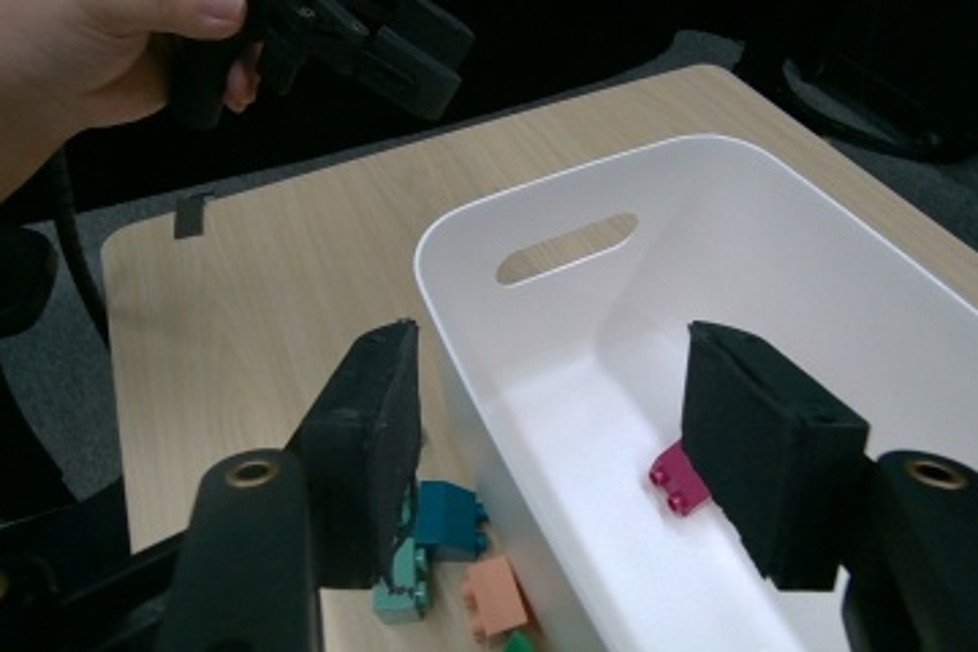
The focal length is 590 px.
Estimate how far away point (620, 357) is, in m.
0.38
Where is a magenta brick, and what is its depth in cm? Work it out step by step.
Pixel: (680, 482)
Endpoints: (661, 453), (694, 509)
Size in the image = sqrt((694 - 661)^2 + (509 - 453)^2) = 65 px
Real size: about 3.3 cm
Depth = focal length * real size / size in the image = 590 * 3.3 / 65 = 30.0 cm
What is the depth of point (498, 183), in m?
0.49
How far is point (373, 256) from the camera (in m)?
0.44
